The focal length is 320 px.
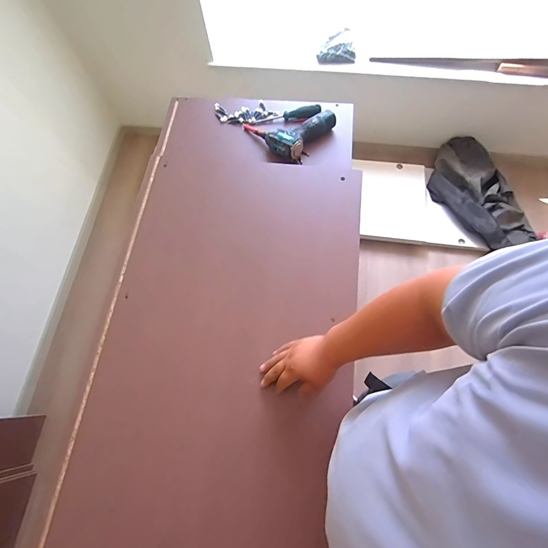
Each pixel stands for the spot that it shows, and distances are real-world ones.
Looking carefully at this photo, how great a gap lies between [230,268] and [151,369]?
29.1 cm

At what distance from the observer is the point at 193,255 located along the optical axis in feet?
2.59

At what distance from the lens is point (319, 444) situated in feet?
2.17

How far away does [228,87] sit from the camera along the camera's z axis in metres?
1.55

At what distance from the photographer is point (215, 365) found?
0.73 m

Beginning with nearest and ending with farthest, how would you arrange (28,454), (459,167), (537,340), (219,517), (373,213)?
(537,340), (219,517), (28,454), (459,167), (373,213)

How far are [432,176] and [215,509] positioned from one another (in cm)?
166.7

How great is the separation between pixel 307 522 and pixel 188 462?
9.84 inches

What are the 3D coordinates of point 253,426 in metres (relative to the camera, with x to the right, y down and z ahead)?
(-0.042, 0.321, 0.672)

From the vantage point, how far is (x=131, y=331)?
72.4cm

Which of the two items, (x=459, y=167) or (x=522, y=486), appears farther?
(x=459, y=167)

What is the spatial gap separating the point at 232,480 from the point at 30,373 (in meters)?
1.25

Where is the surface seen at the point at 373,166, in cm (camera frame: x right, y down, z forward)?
(52.4, -56.4, 166.8)

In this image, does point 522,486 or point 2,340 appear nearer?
point 522,486

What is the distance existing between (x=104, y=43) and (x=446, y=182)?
69.94 inches

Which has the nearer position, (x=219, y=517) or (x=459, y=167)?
(x=219, y=517)

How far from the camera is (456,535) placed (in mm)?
210

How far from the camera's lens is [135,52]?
1.52m

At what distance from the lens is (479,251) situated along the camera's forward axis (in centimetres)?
151.5

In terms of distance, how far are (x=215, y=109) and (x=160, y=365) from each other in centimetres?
79.8

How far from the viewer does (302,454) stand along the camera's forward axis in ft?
2.14

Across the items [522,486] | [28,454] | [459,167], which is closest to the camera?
[522,486]

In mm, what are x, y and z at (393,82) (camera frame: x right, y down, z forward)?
(538, -862, 1437)
